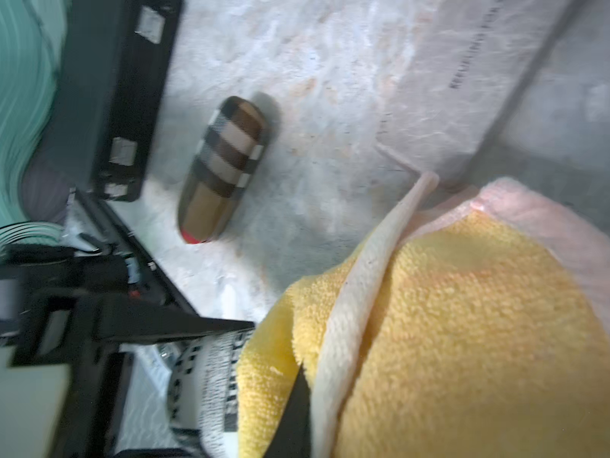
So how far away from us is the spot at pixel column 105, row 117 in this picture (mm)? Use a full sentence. The photo places the spot at pixel column 105, row 117 at a depth of 370mm.
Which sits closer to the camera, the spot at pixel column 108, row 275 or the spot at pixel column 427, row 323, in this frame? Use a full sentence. Looking at the spot at pixel column 108, row 275 and the spot at pixel column 427, row 323, what sits nearer the lens is the spot at pixel column 427, row 323.
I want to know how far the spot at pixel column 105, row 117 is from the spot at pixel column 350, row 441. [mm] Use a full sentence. The spot at pixel column 350, row 441 lies at a distance from the spot at pixel column 105, row 117 of about 453mm.
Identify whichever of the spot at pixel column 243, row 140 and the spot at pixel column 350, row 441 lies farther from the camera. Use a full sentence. Of the spot at pixel column 243, row 140 and the spot at pixel column 350, row 441, the more remote from the camera is the spot at pixel column 243, row 140.
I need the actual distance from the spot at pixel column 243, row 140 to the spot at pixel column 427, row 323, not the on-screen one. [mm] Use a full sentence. The distance of the spot at pixel column 243, row 140 from the spot at pixel column 427, row 323 is about 239mm.
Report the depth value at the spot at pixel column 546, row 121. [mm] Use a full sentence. The camera is separated from the spot at pixel column 546, row 121 by 149mm.
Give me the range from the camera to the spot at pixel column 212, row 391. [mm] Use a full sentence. Along the camera's viewing axis, the spot at pixel column 212, row 391 is 142mm out.
